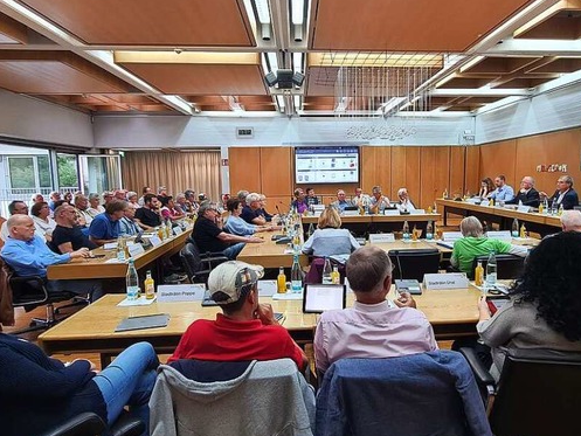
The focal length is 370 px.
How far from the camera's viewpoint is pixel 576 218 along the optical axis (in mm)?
3025

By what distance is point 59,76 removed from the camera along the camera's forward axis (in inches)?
231

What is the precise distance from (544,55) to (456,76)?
1.63m

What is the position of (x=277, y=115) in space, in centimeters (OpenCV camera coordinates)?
(-36, -292, 1060)

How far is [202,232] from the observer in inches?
186

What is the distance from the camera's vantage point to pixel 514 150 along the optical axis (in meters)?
9.32

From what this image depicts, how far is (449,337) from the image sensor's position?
2.13 meters

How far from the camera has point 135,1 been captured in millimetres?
3285

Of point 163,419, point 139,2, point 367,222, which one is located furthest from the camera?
point 367,222

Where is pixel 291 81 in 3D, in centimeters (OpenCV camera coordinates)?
(2, -189, 517)

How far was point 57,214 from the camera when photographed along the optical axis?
13.8 ft

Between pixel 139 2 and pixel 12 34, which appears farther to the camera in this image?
pixel 12 34

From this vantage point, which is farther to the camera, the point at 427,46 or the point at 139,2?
the point at 427,46

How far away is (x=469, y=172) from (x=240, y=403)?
11.4m

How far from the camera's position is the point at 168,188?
11.4m

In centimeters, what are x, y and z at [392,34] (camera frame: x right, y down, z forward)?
(115, -207, 418)

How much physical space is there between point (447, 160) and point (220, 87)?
7359 millimetres

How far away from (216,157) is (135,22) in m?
7.71

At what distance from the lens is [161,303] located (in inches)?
94.7

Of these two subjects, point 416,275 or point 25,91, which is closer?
point 416,275

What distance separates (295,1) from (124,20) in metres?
1.69

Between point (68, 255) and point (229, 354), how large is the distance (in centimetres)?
300

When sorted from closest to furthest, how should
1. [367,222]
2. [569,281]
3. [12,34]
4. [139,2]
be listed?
[569,281], [139,2], [12,34], [367,222]
